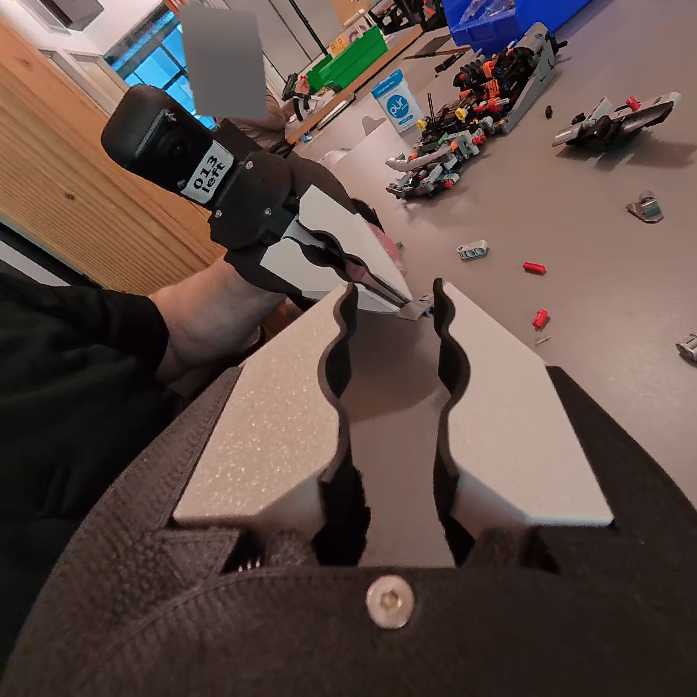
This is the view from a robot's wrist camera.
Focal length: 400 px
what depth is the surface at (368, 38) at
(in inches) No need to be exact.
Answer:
Approximately 64 inches.
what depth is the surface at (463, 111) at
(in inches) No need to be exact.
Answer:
Approximately 15 inches.
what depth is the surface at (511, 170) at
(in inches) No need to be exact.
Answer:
Approximately 13 inches.
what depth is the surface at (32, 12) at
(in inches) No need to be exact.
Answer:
Approximately 172 inches.
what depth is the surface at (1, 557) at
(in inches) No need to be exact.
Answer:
Approximately 9 inches.
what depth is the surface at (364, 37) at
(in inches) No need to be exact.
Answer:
Approximately 64 inches.
